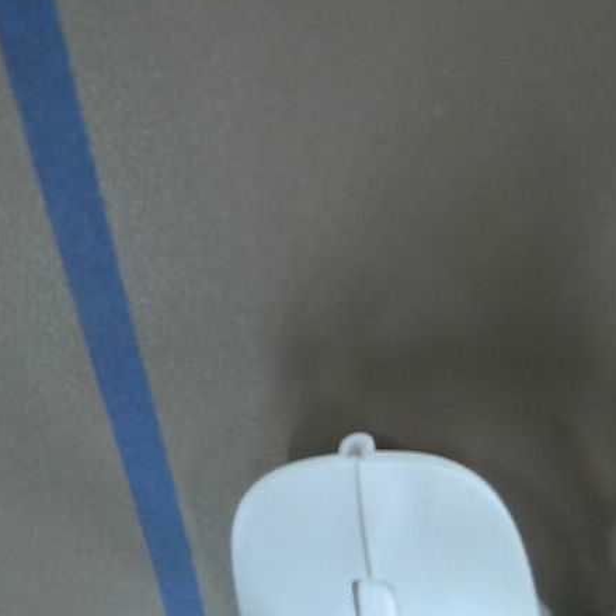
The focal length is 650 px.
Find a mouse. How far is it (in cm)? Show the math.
Pixel: (382, 538)
Endpoints: (233, 524), (514, 524)
Apparent size = 514 - 233 = 281 px
Actual size ≈ 5.3 cm
Depth = focal length × actual size / apparent size = 650 × 5.3 / 281 = 12.3 cm
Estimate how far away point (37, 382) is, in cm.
13.1
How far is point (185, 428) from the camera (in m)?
0.133
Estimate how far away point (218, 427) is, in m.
0.132
